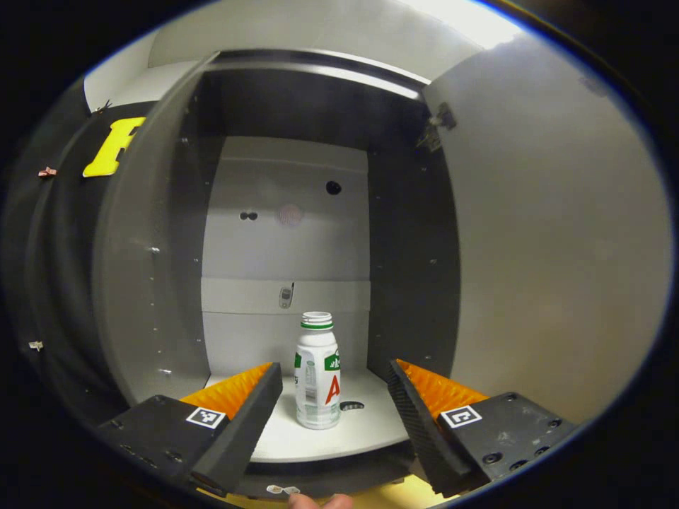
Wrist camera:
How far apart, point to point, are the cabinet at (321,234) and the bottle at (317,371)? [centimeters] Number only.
33.5
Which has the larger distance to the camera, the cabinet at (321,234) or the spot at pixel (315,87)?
cabinet at (321,234)
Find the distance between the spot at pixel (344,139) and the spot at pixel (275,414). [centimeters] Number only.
66.6
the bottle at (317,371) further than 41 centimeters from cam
No
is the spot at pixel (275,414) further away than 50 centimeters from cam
No
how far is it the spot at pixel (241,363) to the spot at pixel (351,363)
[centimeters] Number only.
26.1
